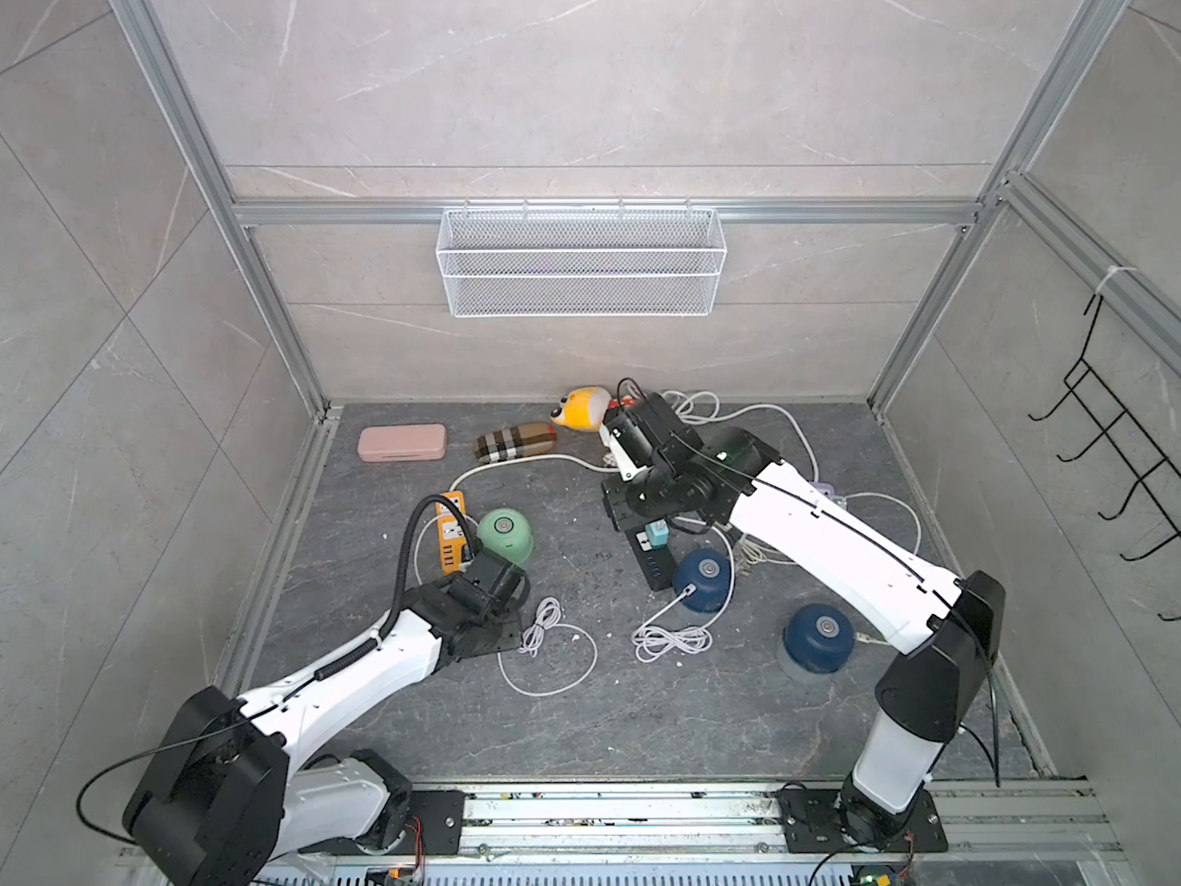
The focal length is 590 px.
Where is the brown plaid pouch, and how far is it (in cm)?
(506, 442), 112.2 cm
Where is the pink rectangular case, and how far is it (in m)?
(390, 441), 1.154 m
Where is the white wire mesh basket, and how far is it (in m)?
(641, 269), 0.902 m
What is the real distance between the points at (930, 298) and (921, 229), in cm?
13.9
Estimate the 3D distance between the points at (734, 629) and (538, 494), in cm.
41.2
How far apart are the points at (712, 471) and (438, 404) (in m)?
0.815
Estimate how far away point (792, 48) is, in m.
0.780
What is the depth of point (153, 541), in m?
0.795
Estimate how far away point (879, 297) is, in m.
1.087
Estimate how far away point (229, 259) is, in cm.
96.9
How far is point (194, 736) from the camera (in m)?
0.425
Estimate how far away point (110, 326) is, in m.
0.720
